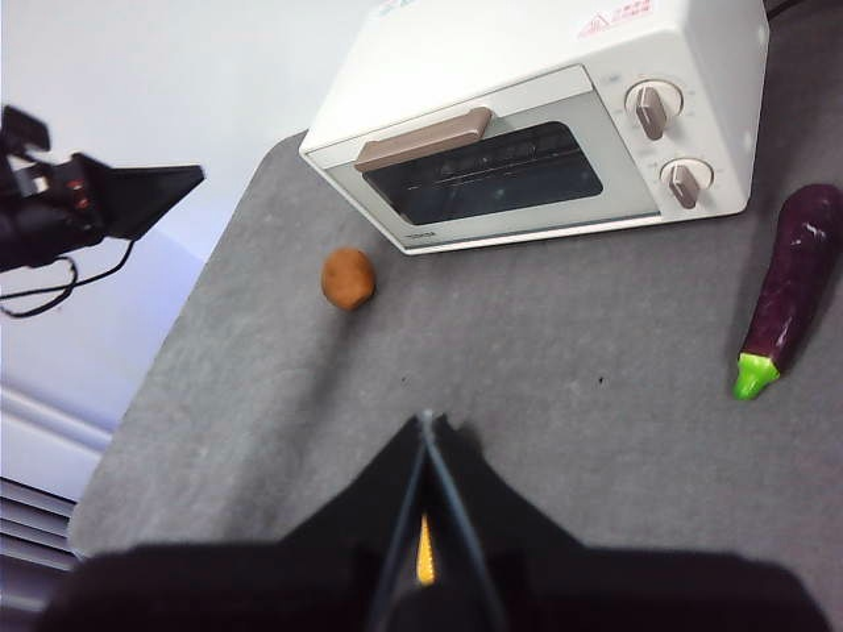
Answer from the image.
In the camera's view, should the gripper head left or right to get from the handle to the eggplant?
Right.
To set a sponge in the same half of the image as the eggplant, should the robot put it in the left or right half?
Right.
